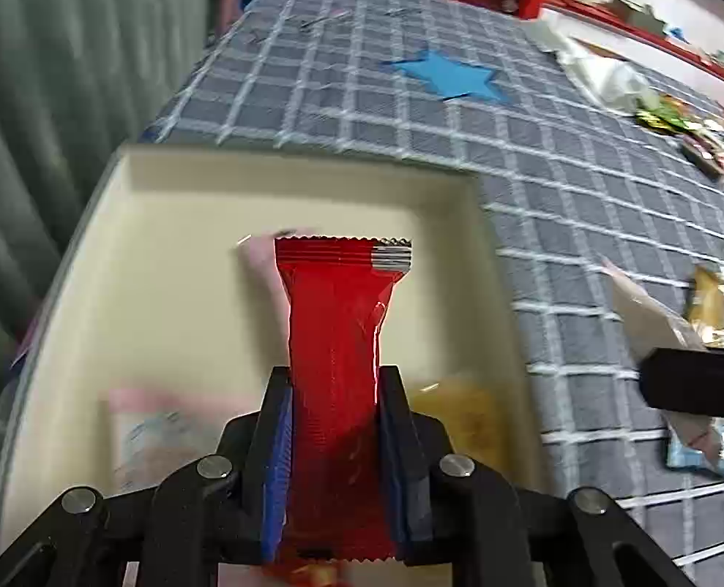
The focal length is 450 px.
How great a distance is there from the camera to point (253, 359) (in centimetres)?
19.4

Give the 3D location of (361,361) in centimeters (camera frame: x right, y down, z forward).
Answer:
(0.0, 1.7, 11.2)

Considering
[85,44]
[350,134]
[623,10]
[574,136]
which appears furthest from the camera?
[623,10]

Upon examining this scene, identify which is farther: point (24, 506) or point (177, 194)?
point (177, 194)

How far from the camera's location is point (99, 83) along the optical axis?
0.611 metres

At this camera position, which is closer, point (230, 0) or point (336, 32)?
point (336, 32)

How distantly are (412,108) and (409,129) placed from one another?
0.098 feet

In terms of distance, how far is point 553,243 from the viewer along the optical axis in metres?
0.270

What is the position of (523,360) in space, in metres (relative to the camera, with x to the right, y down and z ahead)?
(0.069, 0.029, 0.182)

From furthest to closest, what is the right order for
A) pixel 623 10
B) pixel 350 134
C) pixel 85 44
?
pixel 623 10 → pixel 85 44 → pixel 350 134

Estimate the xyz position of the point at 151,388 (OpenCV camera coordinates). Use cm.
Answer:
(-9.0, 4.2, 17.7)

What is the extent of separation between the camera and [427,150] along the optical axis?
303 millimetres

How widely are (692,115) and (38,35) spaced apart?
88.5 cm

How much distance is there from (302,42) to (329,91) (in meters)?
0.094

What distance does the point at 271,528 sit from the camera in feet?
0.224

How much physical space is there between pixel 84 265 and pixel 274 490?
165 mm

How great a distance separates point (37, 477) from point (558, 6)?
7.037ft

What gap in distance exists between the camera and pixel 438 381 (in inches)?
7.93

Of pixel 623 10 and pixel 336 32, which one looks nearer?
pixel 336 32

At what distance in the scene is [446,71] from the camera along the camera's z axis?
0.383 m

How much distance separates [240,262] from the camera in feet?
0.727

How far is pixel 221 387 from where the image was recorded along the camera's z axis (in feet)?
0.603

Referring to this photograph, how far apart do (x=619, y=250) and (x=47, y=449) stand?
1.152 feet
